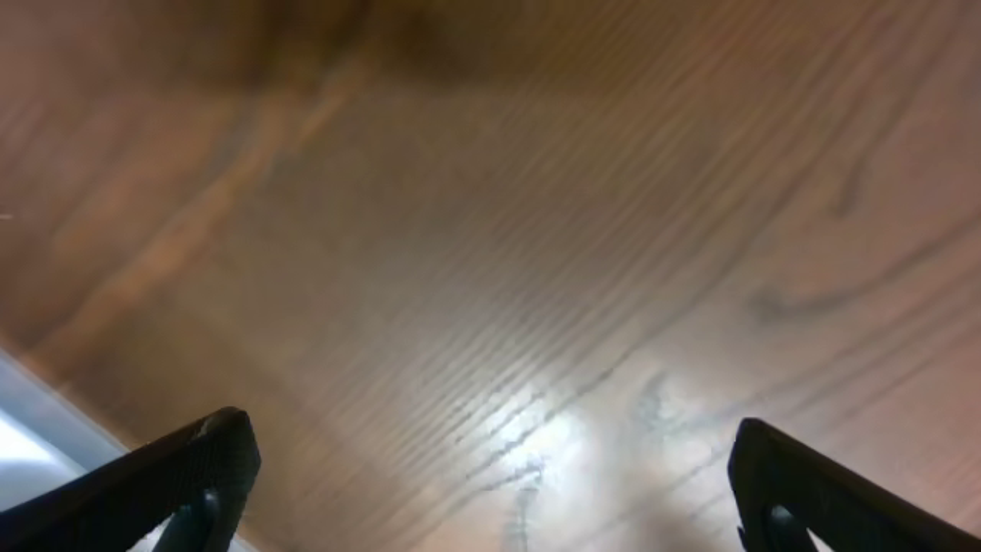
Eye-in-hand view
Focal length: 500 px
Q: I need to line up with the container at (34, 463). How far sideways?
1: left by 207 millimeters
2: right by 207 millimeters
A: 1
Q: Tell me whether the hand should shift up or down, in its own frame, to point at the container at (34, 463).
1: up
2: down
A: 2
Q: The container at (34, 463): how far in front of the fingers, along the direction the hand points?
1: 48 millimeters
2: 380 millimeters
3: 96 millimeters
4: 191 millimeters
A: 3
